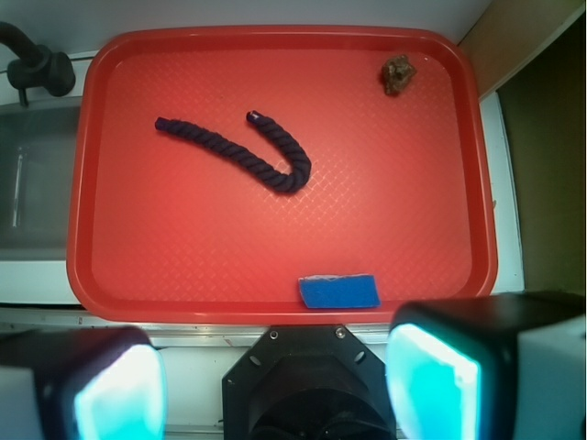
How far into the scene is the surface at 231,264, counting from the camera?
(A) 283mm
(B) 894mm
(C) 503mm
A
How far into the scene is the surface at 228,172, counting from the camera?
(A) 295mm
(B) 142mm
A
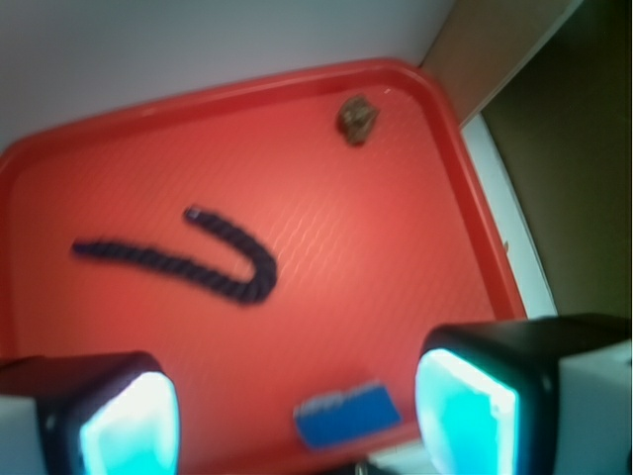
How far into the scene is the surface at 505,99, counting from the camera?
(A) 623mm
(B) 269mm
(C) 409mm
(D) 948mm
B
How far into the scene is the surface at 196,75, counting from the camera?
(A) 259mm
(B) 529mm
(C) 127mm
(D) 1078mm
A
